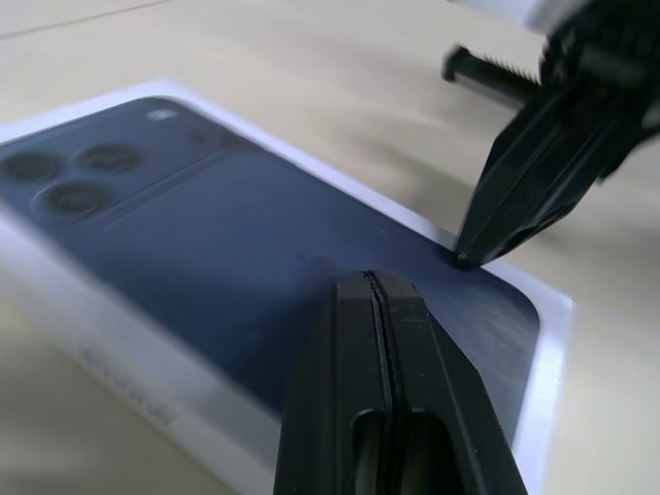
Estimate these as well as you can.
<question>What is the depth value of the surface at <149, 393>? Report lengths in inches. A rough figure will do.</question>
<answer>About 4 inches from the camera.</answer>
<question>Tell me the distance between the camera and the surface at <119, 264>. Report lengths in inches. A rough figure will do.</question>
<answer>Around 4 inches.</answer>
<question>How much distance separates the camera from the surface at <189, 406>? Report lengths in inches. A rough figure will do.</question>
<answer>The surface at <189, 406> sits about 3 inches away.</answer>
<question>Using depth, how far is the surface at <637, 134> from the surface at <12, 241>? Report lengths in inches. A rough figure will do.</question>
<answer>The distance is about 7 inches.</answer>
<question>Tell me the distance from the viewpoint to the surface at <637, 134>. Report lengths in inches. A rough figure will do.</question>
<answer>Somewhere near 5 inches.</answer>
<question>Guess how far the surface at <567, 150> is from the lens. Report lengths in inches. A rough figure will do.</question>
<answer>Its depth is about 5 inches.</answer>
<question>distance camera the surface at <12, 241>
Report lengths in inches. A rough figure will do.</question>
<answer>About 4 inches from the camera.</answer>
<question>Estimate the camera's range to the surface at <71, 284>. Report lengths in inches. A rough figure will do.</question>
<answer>About 4 inches.</answer>
